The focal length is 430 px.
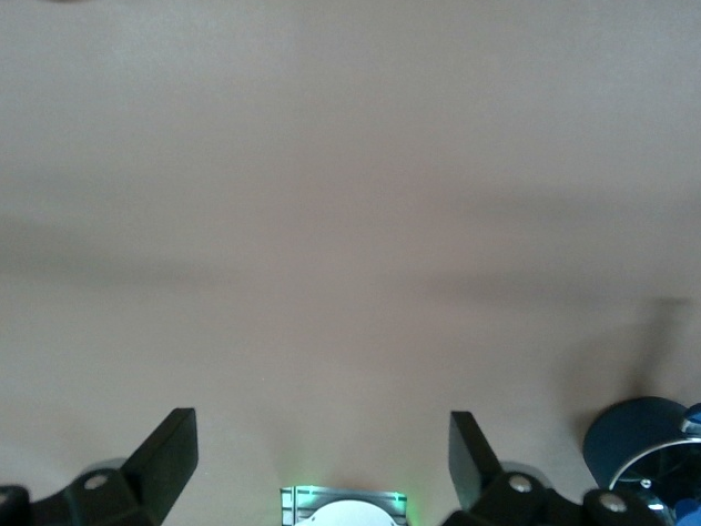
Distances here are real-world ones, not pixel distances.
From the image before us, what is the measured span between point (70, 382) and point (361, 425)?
0.418m

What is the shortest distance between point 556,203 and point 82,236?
22.21 inches

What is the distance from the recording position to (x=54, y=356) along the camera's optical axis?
0.593 metres

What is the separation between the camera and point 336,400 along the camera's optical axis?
597mm

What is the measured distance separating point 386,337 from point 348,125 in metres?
0.266

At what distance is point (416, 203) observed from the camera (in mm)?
490

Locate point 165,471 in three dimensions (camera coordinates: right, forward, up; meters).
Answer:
(-0.054, 0.126, -0.061)

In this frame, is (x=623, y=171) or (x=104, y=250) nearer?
(x=623, y=171)

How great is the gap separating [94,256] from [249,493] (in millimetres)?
426

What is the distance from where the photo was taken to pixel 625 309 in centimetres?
52.5

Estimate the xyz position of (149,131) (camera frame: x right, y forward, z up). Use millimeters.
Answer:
(-222, 475, 145)

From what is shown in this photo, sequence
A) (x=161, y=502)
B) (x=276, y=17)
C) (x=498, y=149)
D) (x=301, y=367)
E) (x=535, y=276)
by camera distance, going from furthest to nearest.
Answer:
1. (x=301, y=367)
2. (x=535, y=276)
3. (x=498, y=149)
4. (x=276, y=17)
5. (x=161, y=502)

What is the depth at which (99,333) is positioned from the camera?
1.888ft

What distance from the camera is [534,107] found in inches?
17.56

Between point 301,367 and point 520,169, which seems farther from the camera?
point 301,367

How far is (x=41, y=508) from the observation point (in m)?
0.104

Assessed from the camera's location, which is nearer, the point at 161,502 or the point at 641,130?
the point at 161,502

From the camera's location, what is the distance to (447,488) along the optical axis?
0.650 m

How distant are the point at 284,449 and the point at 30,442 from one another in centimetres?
39.0

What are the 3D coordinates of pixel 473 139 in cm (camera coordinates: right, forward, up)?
(13.2, 46.1, 13.3)

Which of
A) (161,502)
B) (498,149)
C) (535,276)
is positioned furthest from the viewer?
(535,276)

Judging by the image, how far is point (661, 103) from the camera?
17.27 inches

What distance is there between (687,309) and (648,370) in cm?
9.4
